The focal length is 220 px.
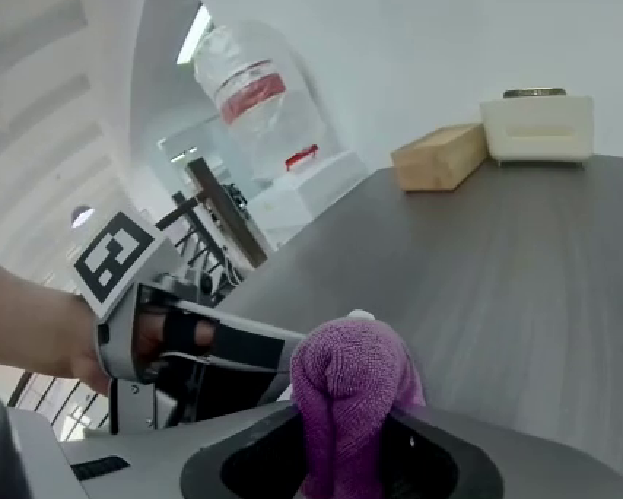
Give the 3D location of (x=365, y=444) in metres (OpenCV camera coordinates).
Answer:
(0.021, 0.081, 0.068)

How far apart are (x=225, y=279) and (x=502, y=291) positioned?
7.293ft

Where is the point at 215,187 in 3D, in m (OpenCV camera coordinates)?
(-0.816, -0.540, 1.848)

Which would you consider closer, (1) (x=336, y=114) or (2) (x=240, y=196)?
(1) (x=336, y=114)

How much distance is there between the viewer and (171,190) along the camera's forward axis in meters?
3.706

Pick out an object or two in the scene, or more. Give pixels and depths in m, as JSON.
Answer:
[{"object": "bunched purple cloth", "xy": [350, 377], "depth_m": 0.076}]

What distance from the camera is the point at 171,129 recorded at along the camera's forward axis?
138.34 inches

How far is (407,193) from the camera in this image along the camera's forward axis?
0.418 metres

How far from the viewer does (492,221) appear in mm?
228

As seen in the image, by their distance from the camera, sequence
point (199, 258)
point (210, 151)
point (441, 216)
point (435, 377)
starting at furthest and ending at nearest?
point (210, 151) → point (199, 258) → point (441, 216) → point (435, 377)

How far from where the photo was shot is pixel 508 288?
0.144m

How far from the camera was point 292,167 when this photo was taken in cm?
61.0

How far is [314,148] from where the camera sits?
617 mm

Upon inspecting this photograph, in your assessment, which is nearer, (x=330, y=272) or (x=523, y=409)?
(x=523, y=409)

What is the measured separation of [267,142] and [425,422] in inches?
24.92

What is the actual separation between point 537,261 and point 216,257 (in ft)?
7.643

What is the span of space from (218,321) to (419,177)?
1.322ft

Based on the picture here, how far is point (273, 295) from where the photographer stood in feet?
1.073
